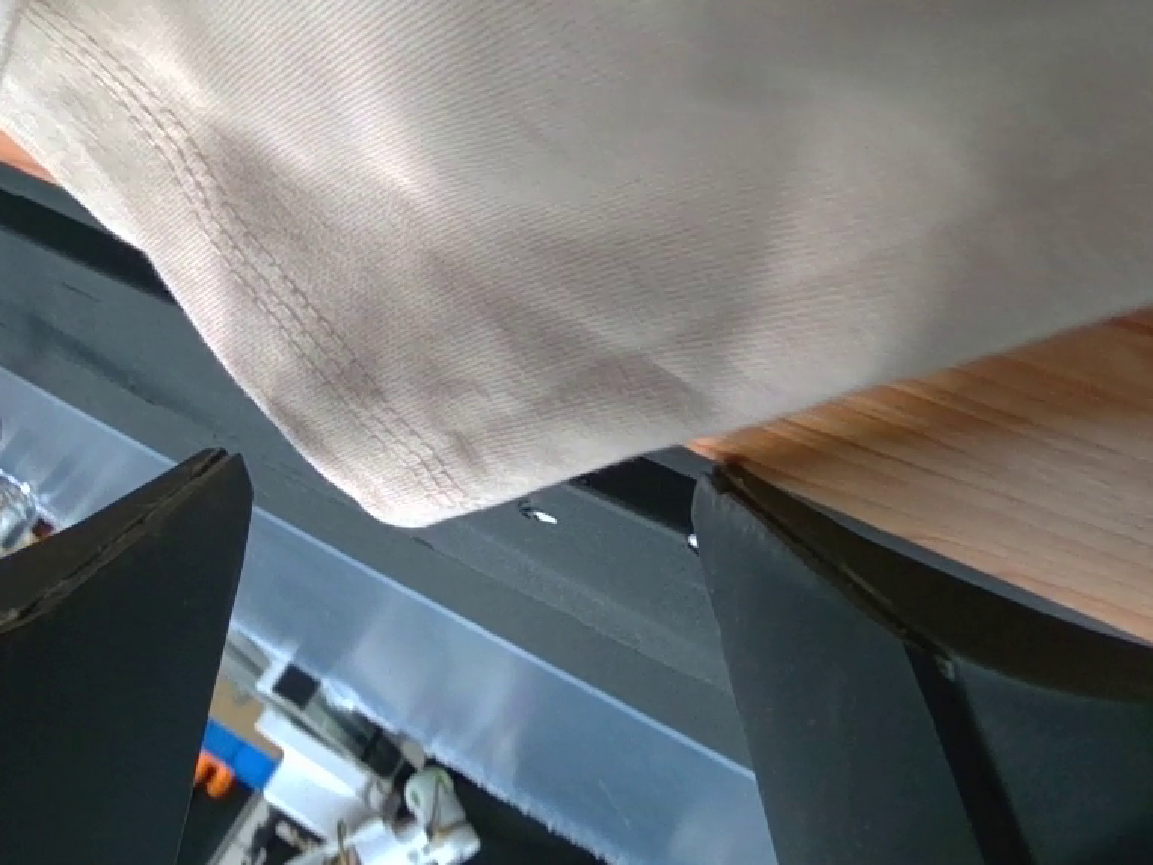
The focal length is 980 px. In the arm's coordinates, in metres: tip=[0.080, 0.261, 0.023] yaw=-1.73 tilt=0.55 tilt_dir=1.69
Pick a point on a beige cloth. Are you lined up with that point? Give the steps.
Beige cloth: pixel (611, 135)
Where the gripper would land: (478, 475)
Gap right in the image ≈ 0.009 m
Gap up in the image ≈ 0.064 m
Image right, in the arm's axes = (cos(yaw), sin(yaw)) = (cos(-1.73), sin(-1.73)) = (-0.159, -0.987)
Image up, in the arm's axes = (-sin(yaw), cos(yaw)) = (0.987, -0.159)
Move = gap right · image right + gap up · image up = 0.009 · (-0.159, -0.987) + 0.064 · (0.987, -0.159) = (0.062, -0.019) m
Goal = tip + move = (0.080, 0.261) + (0.062, -0.019) = (0.142, 0.242) m
Length of the move = √(0.062² + (-0.019)²) = 0.065 m
Lined up (within 0.02 m)? 0.065 ≥ 0.02, so no
